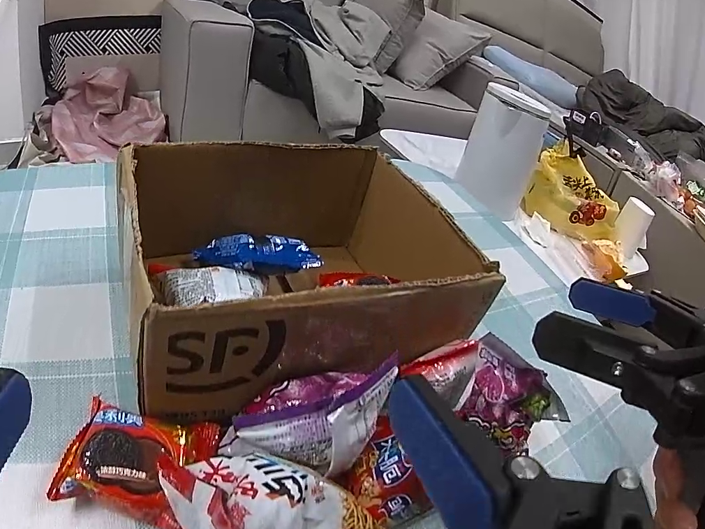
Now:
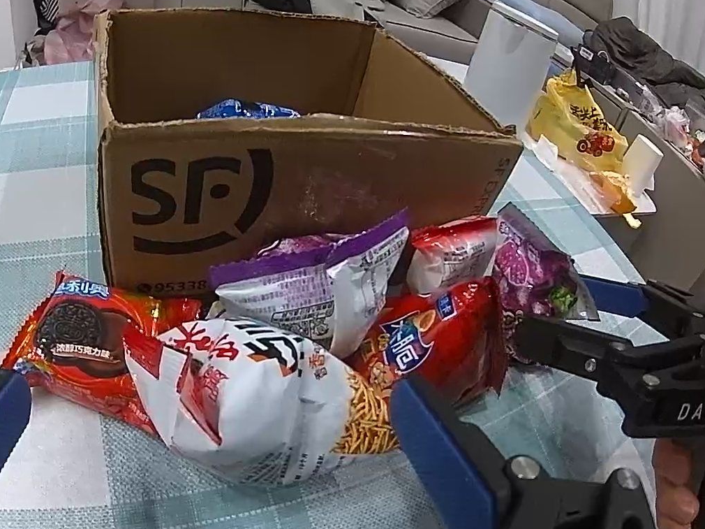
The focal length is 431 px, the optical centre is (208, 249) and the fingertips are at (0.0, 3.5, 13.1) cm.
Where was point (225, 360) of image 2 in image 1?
[248, 498]
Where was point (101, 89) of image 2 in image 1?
[135, 248]
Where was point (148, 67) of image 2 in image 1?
[168, 199]
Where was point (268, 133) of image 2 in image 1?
[282, 309]
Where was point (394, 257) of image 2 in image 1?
[384, 393]
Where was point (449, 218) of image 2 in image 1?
[436, 345]
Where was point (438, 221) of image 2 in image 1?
[426, 350]
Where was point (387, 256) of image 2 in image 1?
[377, 395]
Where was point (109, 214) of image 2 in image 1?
[147, 367]
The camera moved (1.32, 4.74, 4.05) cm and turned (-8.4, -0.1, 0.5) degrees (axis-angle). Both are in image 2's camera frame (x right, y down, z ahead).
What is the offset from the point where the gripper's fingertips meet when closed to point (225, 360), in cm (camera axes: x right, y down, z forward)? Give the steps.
Same point in image 1: (248, 498)
Lens distortion: too large to triangulate
Estimated depth ≈ 14.2 cm
Right of the camera = (x - centre x) · depth / focal length = (225 - 208) · 14.2 / 431 = 0.6 cm
Down from the camera = (y - centre y) · depth / focal length = (360 - 249) · 14.2 / 431 = 3.7 cm
Offset = (right, down, depth) - fingertips = (0.6, 3.7, 14.2) - (0.0, 3.5, 13.1) = (0.6, 0.2, 1.1) cm
Between the fingers? maybe
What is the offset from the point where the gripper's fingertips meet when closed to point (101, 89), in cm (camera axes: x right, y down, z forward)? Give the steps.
Same point in image 1: (135, 248)
Lens distortion: too large to triangulate
Estimated depth ≈ 19.2 cm
Right of the camera ≈ -5.1 cm
Down from the camera ≈ -7.7 cm
Offset = (right, down, depth) - fingertips = (-5.1, -7.7, 19.2) - (0.0, 3.5, 13.1) = (-5.1, -11.2, 6.1) cm
Between the fingers? no
